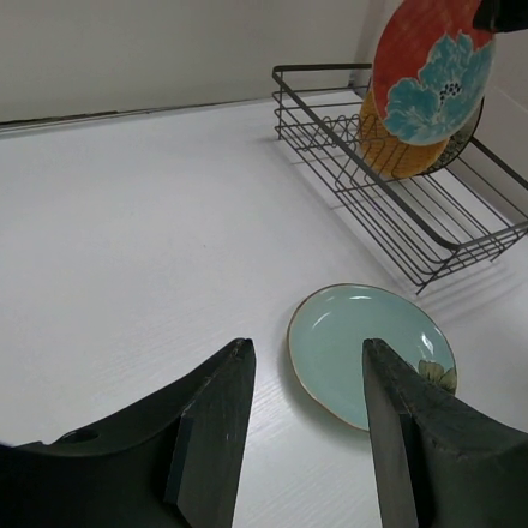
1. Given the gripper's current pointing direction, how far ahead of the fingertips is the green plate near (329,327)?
In the gripper's forward direction, the gap from the tips to the green plate near (329,327) measures 23.1 cm.
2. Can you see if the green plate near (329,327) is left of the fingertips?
No
